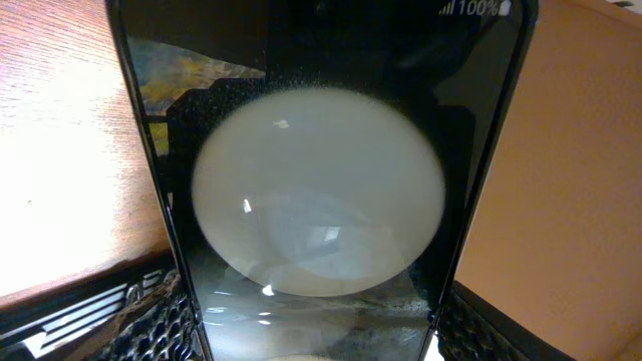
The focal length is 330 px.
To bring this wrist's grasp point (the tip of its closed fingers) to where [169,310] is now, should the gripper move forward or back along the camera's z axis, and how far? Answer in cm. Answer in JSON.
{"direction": "back", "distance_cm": 1.7}

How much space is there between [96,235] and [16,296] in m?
0.074

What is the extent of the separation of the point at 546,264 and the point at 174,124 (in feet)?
2.990

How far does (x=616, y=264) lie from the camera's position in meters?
0.708

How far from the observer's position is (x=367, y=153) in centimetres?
7.3

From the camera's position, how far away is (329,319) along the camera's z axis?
0.321ft

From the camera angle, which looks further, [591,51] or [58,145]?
[591,51]

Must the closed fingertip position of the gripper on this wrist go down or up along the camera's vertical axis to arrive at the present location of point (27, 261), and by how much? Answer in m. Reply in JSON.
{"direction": "down", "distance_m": 0.032}

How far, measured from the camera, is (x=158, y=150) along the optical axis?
0.072 meters

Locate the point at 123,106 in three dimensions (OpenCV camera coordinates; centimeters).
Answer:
(-15.3, -5.8, 25.0)

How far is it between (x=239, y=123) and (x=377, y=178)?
33mm

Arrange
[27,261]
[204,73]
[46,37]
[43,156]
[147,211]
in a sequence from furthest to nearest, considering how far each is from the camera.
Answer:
[147,211]
[27,261]
[43,156]
[46,37]
[204,73]

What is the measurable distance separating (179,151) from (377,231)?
51 millimetres

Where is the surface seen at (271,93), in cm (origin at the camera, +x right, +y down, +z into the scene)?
(-1.0, -1.8, 6.7)

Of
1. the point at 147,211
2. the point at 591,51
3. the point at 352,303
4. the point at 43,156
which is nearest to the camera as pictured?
the point at 352,303

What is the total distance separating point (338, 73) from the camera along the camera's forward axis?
65 mm

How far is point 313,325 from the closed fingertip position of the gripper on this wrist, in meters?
0.011

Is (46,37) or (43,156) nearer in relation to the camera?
(46,37)

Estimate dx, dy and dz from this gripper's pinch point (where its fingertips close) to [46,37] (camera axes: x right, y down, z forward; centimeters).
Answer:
(-15.6, -11.6, 8.9)

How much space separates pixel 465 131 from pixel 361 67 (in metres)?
0.026

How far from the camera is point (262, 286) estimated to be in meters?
0.091

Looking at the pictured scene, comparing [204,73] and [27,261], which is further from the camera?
[27,261]

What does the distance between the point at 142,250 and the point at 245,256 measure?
36.5cm

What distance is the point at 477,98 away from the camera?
0.218 ft

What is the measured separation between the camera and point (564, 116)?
28.66 inches

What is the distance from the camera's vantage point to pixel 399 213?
3.13 inches

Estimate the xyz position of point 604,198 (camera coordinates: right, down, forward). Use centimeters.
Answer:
(62.1, 3.7, 70.8)
